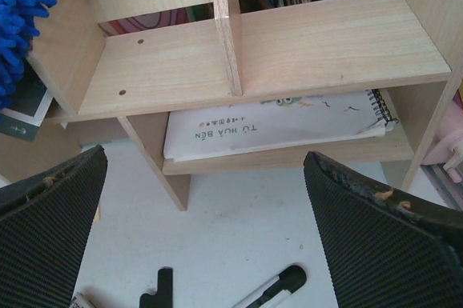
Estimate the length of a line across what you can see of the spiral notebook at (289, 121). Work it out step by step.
Physical span ≈ 29.2 cm
Endpoints: (165, 137), (388, 110)
Apparent span = sqrt((388 - 165)^2 + (137 - 110)^2) = 225 px
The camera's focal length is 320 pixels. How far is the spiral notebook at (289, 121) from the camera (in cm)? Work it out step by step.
Distance from the camera = focal length * physical span / apparent span = 320 * 29.2 / 225 = 41.5 cm
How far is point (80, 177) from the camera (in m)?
0.120
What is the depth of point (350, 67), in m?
0.300
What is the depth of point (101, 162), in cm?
14.5
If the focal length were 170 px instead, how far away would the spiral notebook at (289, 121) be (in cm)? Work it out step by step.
Distance from the camera = focal length * physical span / apparent span = 170 * 29.2 / 225 = 22.1 cm
